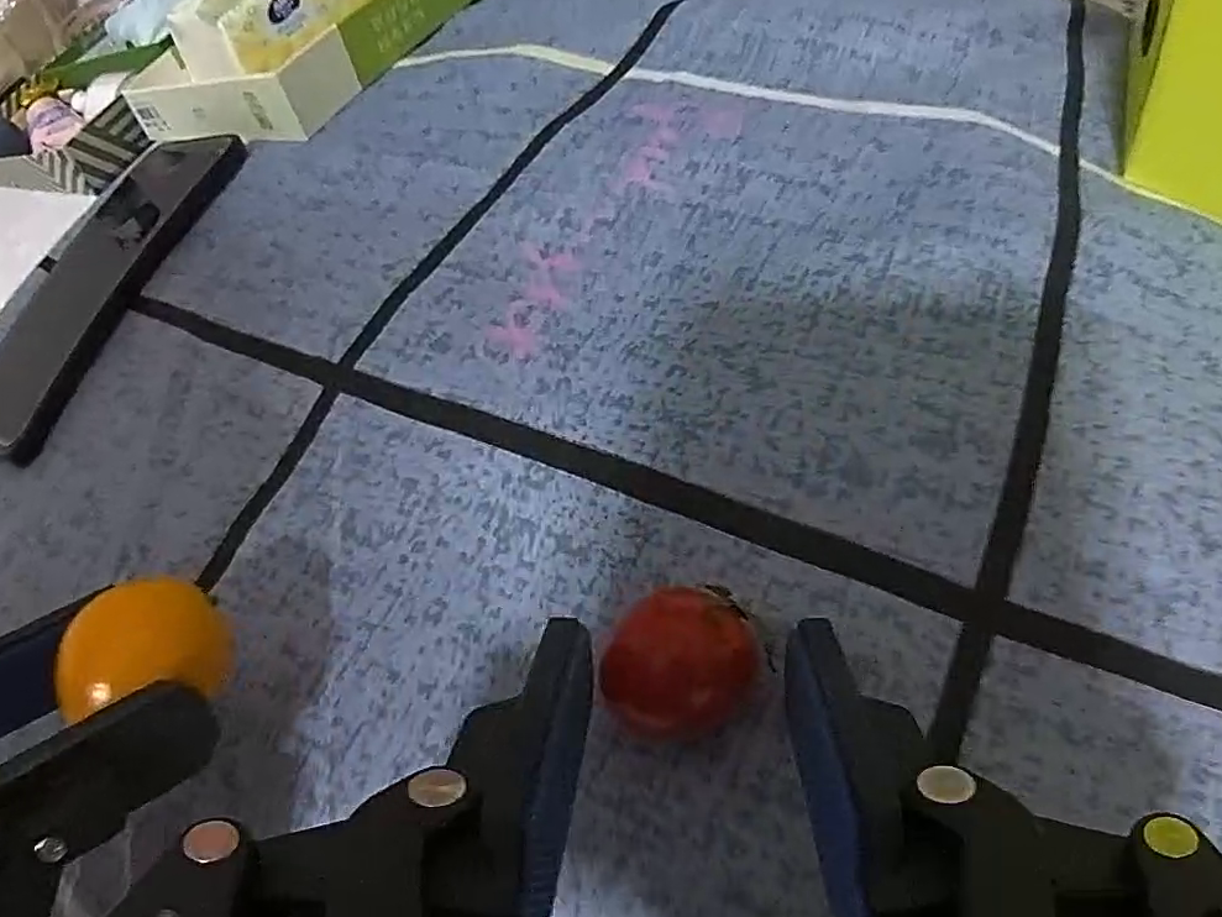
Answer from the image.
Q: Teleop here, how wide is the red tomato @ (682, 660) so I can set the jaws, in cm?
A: Maybe 2.7 cm.
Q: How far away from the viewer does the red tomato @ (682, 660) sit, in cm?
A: I'd say 11.8 cm.
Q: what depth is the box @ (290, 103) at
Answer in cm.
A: Roughly 25.0 cm.
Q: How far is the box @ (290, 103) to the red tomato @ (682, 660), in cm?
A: 26.5 cm
